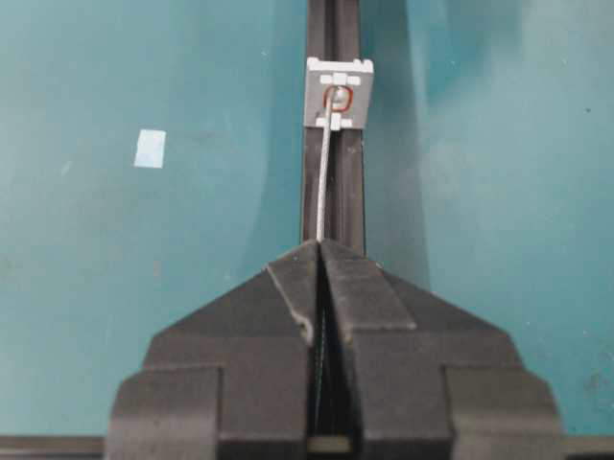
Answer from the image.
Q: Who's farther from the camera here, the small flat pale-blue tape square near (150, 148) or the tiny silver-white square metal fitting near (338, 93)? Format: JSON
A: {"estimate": "small flat pale-blue tape square"}
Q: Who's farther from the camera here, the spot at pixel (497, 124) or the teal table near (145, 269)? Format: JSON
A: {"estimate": "spot at pixel (497, 124)"}
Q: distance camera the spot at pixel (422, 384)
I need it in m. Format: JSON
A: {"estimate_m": 0.075}
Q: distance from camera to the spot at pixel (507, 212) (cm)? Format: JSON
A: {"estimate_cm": 23.9}
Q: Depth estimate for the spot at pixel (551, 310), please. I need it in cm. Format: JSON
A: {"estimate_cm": 22.0}
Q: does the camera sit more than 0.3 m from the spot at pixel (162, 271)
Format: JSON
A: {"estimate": false}
